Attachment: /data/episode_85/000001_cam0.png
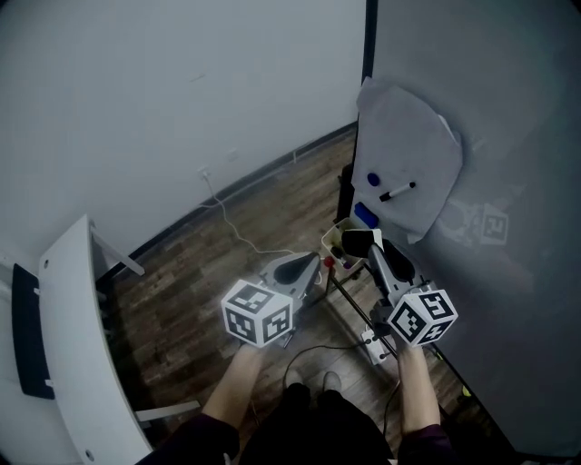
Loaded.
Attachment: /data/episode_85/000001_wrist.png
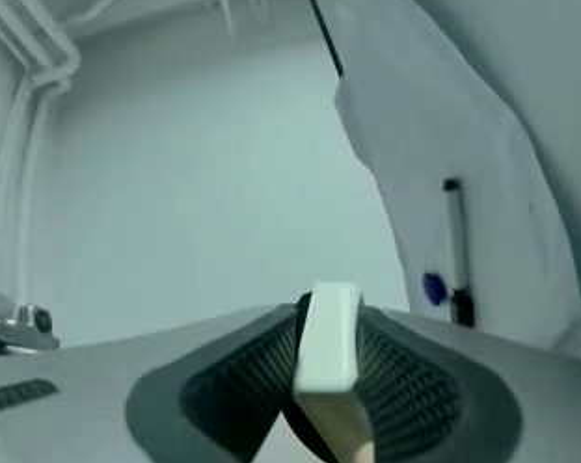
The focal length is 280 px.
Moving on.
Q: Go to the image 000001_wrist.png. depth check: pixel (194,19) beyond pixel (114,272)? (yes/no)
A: Yes.
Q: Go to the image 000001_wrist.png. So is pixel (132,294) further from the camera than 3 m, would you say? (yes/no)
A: No.
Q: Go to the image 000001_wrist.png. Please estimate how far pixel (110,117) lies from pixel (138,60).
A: Approx. 0.54 m.
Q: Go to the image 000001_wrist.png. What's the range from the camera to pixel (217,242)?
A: Approx. 1.49 m.
